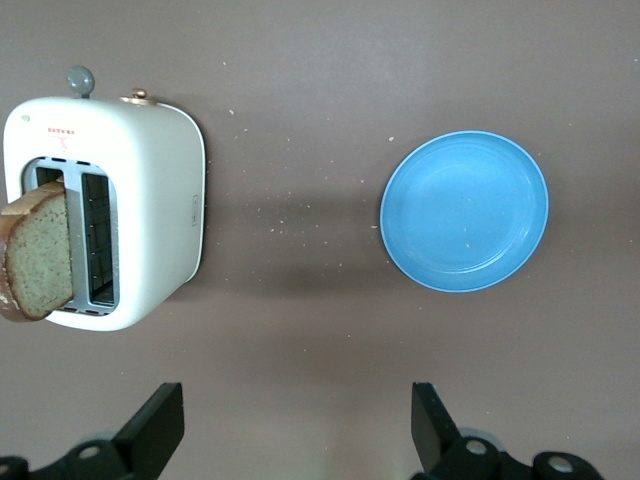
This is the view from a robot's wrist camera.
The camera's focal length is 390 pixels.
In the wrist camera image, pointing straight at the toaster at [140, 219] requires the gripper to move up.
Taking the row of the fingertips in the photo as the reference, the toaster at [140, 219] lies above it.
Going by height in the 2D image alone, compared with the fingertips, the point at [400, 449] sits lower.
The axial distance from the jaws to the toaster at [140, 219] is 19 cm.
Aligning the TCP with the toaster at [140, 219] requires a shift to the left.
